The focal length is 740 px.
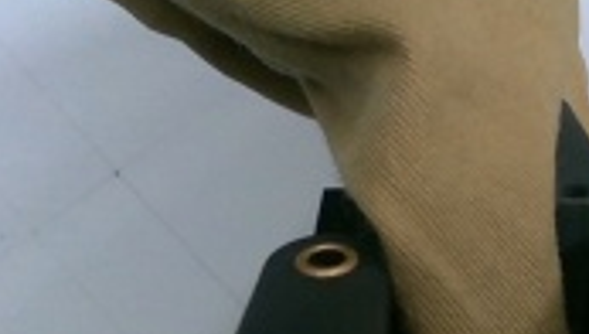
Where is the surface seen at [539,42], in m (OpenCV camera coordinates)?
(0.032, -0.016, 0.092)

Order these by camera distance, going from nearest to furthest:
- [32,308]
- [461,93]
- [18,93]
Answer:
[461,93], [32,308], [18,93]

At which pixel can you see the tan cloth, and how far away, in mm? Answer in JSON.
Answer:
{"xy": [451, 93], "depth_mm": 85}

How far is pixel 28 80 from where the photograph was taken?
0.261 metres

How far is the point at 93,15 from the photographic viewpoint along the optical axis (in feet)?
0.891

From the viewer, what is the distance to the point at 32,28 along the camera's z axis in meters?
0.268

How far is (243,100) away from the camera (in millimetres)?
260

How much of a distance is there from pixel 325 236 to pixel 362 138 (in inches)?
0.48

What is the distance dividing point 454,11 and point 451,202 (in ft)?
0.079

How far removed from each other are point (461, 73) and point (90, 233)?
177 millimetres

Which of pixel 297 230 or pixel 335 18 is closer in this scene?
pixel 335 18

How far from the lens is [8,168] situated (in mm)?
248

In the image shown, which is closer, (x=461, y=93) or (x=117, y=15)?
(x=461, y=93)

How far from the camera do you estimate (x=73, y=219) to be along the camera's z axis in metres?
0.242

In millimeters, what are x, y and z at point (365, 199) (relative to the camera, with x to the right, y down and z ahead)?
(8, 4, 84)

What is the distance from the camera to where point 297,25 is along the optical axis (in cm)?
8.9

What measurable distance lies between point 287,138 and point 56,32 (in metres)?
0.086

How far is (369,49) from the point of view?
8.8cm
